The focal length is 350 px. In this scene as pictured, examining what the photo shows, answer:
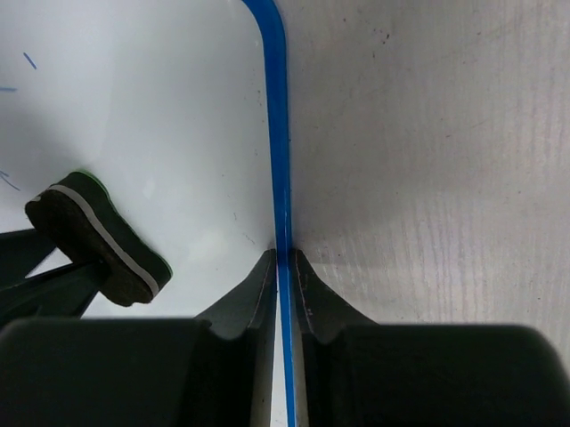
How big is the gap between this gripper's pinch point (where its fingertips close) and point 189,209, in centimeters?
4.7

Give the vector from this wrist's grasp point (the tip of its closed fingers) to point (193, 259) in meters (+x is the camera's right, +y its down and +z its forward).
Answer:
(-0.045, 0.003, 0.025)

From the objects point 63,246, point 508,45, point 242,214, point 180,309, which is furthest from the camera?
point 180,309

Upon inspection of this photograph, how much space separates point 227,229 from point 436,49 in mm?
104

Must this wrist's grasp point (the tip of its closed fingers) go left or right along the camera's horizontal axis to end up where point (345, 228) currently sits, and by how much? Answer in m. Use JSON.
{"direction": "right", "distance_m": 0.024}

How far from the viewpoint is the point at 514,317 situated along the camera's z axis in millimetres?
131

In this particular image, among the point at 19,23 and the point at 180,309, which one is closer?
the point at 19,23

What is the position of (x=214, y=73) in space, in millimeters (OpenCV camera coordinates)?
(-23, -47, 113)

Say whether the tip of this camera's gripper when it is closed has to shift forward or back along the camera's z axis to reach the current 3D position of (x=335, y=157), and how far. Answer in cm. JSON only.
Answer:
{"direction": "back", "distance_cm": 3.3}

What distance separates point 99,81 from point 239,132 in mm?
59

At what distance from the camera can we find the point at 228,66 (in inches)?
4.31

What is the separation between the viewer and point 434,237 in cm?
12.2

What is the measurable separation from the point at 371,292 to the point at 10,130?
186 millimetres

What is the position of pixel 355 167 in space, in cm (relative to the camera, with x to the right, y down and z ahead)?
(2.3, -1.7, 11.6)

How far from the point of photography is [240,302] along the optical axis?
0.293 ft

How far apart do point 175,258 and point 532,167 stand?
155mm

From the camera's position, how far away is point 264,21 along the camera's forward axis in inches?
3.85

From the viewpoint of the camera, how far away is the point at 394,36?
0.296 feet

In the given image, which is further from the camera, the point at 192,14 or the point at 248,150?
the point at 248,150

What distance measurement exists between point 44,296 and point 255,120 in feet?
0.373

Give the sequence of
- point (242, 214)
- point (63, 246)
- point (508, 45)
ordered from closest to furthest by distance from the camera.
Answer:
1. point (508, 45)
2. point (242, 214)
3. point (63, 246)

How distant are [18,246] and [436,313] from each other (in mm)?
195

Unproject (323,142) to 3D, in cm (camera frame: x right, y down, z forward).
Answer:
(1.2, -2.5, 11.5)

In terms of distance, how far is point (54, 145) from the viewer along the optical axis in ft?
0.527

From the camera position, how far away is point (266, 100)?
11.1 centimetres

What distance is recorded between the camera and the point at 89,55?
125mm

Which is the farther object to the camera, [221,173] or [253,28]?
[221,173]
